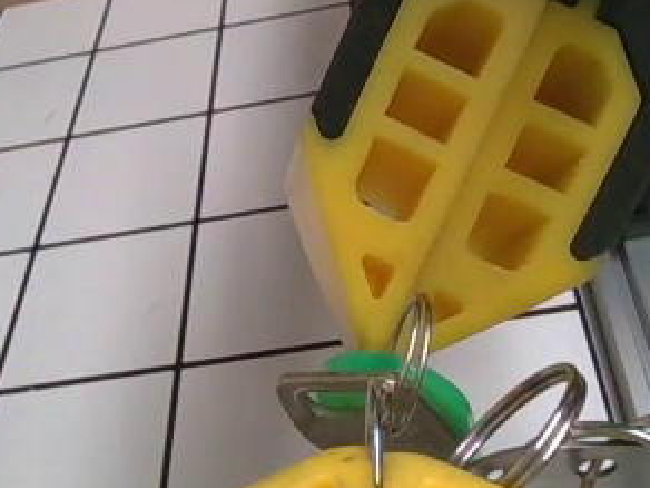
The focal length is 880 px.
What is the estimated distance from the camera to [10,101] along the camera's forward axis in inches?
25.38

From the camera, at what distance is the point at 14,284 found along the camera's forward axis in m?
0.515

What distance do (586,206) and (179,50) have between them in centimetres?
54.7

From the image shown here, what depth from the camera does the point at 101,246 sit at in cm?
52.1

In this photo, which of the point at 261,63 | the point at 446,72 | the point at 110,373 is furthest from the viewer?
the point at 261,63

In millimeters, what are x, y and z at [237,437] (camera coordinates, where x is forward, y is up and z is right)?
(414, -88, -40)

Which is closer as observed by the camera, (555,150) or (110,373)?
(555,150)

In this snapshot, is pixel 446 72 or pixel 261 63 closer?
pixel 446 72

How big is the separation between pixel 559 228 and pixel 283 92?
18.24 inches

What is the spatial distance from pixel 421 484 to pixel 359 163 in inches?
2.25

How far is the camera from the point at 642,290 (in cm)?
41.6

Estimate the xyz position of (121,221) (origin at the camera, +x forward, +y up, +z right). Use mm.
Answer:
(530, 14, -121)

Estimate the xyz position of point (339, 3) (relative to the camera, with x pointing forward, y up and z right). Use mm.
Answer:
(637, 177, 11)

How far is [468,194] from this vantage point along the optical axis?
131 mm

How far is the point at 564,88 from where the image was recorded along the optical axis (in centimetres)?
13.6

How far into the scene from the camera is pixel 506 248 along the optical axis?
14.0 centimetres

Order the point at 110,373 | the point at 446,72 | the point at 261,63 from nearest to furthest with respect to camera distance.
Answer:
1. the point at 446,72
2. the point at 110,373
3. the point at 261,63

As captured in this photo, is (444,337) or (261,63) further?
(261,63)

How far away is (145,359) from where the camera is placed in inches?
17.99

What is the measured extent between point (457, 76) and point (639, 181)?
0.032m

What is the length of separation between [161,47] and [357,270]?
0.552 m

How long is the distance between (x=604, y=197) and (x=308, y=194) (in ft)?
0.147

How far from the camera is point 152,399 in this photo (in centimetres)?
43.9
